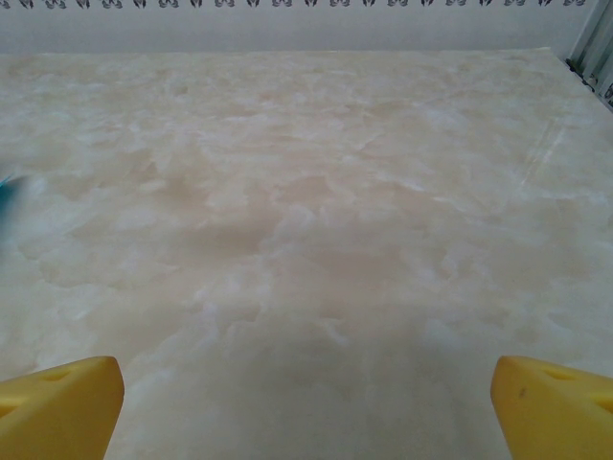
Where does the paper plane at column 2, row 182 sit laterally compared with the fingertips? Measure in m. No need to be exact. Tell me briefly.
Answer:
Just about 0.21 metres to the left.
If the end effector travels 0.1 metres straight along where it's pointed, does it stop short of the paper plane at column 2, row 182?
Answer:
yes
